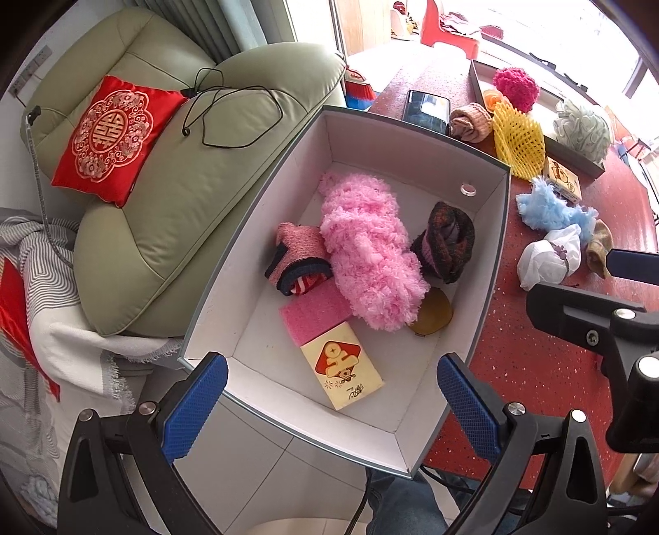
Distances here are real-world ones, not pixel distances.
- How far off is point <157, 427> from point <355, 488>? Round it.
- 93cm.
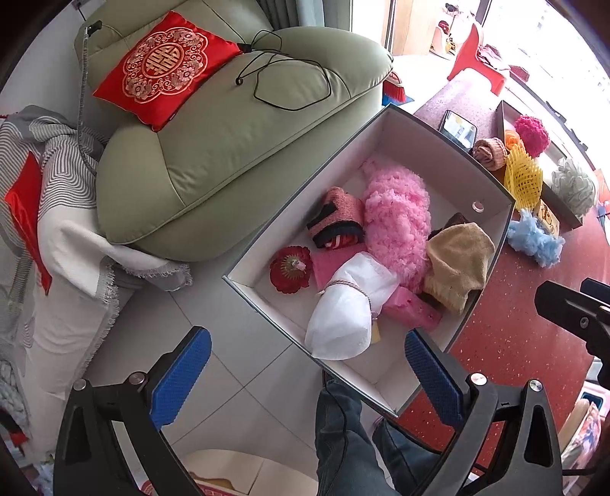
- How far off is point <205, 71> from point <407, 78>? Round it.
- 123cm.
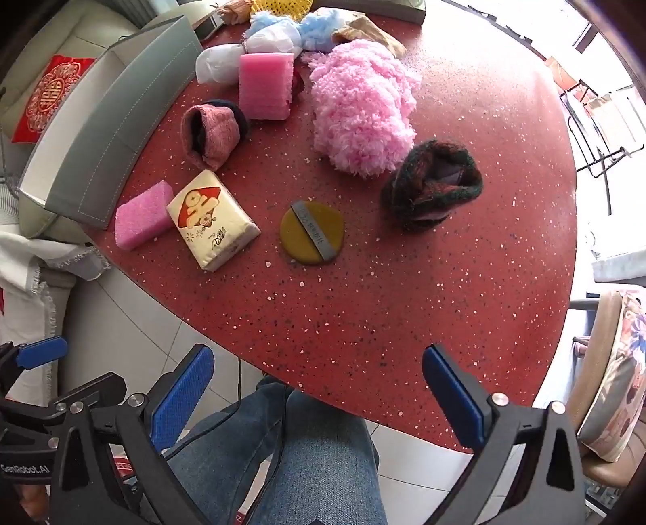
- How far off is point <234, 198> from point <127, 362>? Round it.
- 108cm.
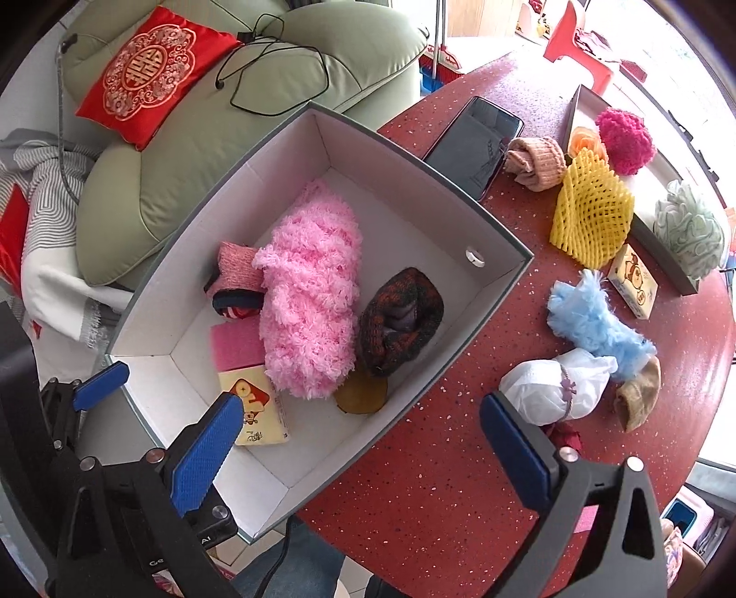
- How far off is point <583, 204> from point <252, 176>? Round it.
- 33cm.
